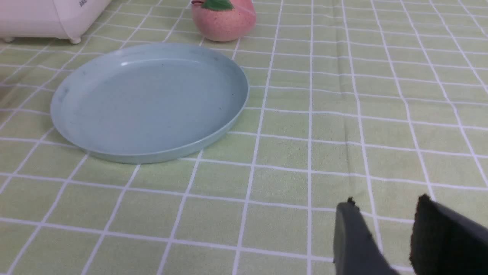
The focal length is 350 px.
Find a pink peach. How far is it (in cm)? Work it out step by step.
Pixel: (223, 19)
Edges: (193, 21), (256, 21)
Size in the image = 256 - 193 = 63 px
Physical size: about 7.9 cm
Distance from the camera = focal length * physical size / size in the image = 350 * 7.9 / 63 = 43.9 cm
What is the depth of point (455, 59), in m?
0.43
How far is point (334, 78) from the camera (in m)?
0.39
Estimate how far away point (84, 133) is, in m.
0.32
